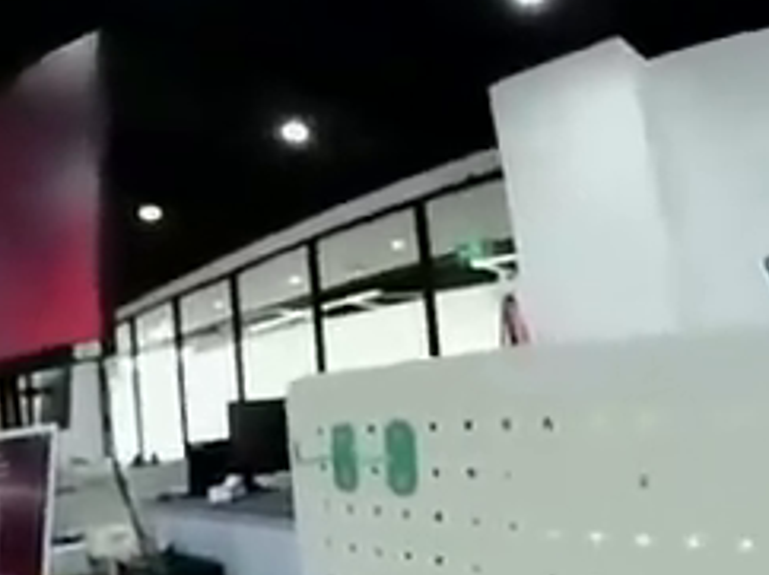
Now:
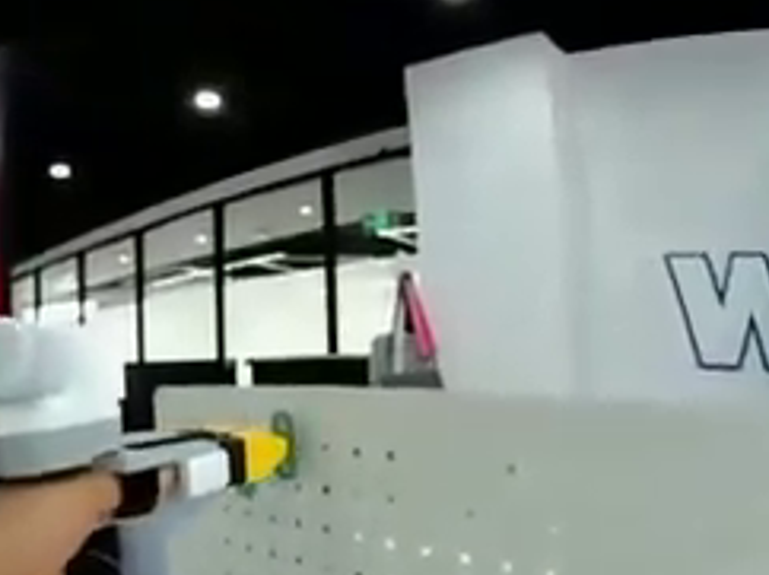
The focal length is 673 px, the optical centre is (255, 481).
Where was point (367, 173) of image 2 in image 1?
[459, 199]
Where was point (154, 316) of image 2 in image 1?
[253, 357]
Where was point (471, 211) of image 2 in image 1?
[568, 226]
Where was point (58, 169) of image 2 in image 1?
[149, 211]
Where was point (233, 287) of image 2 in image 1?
[331, 327]
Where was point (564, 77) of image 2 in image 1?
[647, 81]
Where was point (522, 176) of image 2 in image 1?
[617, 187]
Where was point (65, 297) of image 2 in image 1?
[161, 344]
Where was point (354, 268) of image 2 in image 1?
[453, 299]
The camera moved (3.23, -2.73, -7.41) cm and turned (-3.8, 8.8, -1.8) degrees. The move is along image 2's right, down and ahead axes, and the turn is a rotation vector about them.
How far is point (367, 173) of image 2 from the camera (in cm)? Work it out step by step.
Match in image 1: (459, 199)
Lens distortion: too large to triangulate
Depth by eye ≈ 375.2 cm
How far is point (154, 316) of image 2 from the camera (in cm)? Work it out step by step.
Match in image 1: (253, 357)
Lens distortion: small
Without the rotation = (253, 357) rotated by (3.8, -8.8, 1.8) degrees = (153, 307)
Shift in y = 307 - 316 = -9 px, too small to triangulate
Depth by eye ≈ 521.6 cm
